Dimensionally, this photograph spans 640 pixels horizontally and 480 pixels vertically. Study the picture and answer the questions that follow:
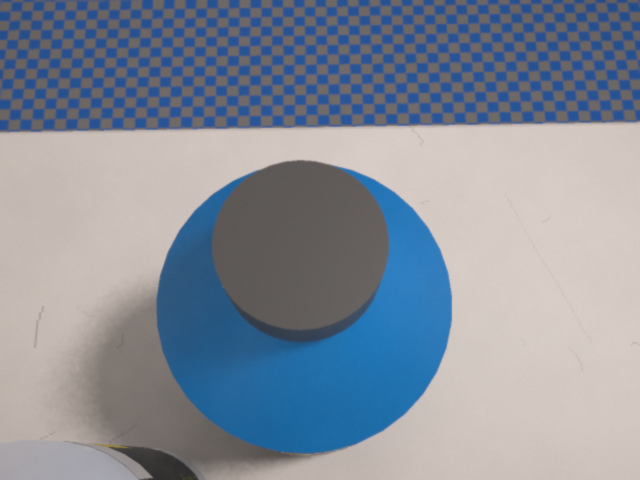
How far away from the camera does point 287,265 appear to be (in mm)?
121

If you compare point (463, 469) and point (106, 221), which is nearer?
point (463, 469)

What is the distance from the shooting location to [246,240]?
122 mm

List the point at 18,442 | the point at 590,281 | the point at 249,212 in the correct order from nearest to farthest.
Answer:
the point at 249,212, the point at 18,442, the point at 590,281

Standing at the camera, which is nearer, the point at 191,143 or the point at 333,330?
the point at 333,330

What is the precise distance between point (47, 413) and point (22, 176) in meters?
0.093

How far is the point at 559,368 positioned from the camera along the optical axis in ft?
0.868

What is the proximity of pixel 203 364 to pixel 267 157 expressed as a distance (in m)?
0.150

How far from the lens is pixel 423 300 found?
0.505 ft

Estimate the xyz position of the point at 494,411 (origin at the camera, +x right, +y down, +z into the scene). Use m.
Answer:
(0.063, 0.062, 0.260)

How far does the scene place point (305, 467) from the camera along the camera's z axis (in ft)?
0.833

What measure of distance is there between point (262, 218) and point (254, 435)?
5.5cm

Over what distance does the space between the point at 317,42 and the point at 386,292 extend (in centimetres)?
116.1

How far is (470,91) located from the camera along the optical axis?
4.010ft

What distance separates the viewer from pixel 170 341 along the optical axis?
15.9 centimetres

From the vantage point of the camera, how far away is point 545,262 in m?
0.276

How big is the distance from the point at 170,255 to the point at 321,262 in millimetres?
57

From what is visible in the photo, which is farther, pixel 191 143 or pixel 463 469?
pixel 191 143

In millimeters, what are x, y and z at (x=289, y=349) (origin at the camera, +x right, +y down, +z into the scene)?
(-6, 21, 136)

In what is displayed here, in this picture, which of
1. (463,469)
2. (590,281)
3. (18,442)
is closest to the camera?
(18,442)

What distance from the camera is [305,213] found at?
12.4 centimetres

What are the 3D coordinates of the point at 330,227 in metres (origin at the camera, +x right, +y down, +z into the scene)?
(0.002, -0.002, 0.123)

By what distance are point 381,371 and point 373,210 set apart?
40 millimetres
